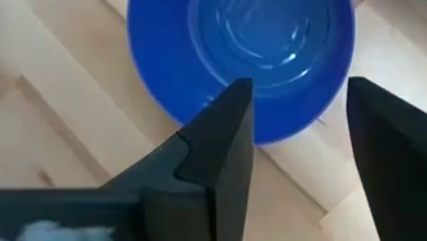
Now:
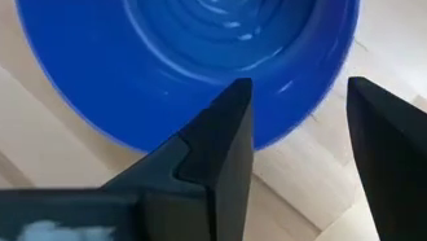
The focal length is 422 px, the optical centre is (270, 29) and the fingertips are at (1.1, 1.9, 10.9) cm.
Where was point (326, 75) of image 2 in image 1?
[330, 92]
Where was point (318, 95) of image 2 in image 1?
[323, 104]
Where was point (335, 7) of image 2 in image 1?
[339, 44]
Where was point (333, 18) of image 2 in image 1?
[337, 52]
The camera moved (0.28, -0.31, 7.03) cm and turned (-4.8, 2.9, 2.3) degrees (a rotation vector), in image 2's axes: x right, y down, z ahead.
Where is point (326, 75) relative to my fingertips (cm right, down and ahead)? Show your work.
Match in image 1: (330, 92)
Lens distortion: small
Without the rotation = (330, 92) rotated by (4.8, -2.9, -2.3) degrees = (310, 54)
Parallax in y = 54 - 75 = -21 px
Pixels from centre = 54 - 29 = 25 px
Depth = (focal length * move down - pixels from centre * move ahead) / parallax = (422 * (-0.31) - 25 * 7.03) / (-21) = (-130.82 - 175.75) / (-21) = -306.57 / (-21) = 14.6 cm
Right of the camera = (x - centre x) * depth / focal length = (326 - 270) * 14.6 / 422 = 1.9 cm
Down from the camera = (y - centre y) * depth / focal length = (75 - 29) * 14.6 / 422 = 1.6 cm
Offset = (right, down, depth) - fingertips = (1.9, 1.6, 14.6) - (1.1, 1.9, 10.9) = (0.8, -0.3, 3.7) cm
If I closed now, would that point be between the fingertips? no
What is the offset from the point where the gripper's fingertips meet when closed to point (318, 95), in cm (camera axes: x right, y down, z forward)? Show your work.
Match in image 1: (323, 104)
Lens distortion: small
Without the rotation = (323, 104) rotated by (4.8, -2.9, -2.3) degrees = (303, 66)
Parallax in y = 66 - 95 = -29 px
Pixels from centre = 66 - 29 = 37 px
Depth = (focal length * move down - pixels from centre * move ahead) / parallax = (422 * (-0.31) - 37 * 7.03) / (-29) = (-130.82 - 260.11) / (-29) = -390.93 / (-29) = 13.5 cm
Right of the camera = (x - centre x) * depth / focal length = (318 - 270) * 13.5 / 422 = 1.5 cm
Down from the camera = (y - centre y) * depth / focal length = (95 - 29) * 13.5 / 422 = 2.1 cm
Offset = (right, down, depth) - fingertips = (1.5, 2.1, 13.5) - (1.1, 1.9, 10.9) = (0.4, 0.2, 2.6) cm
If I closed now, would that point be between the fingertips? no
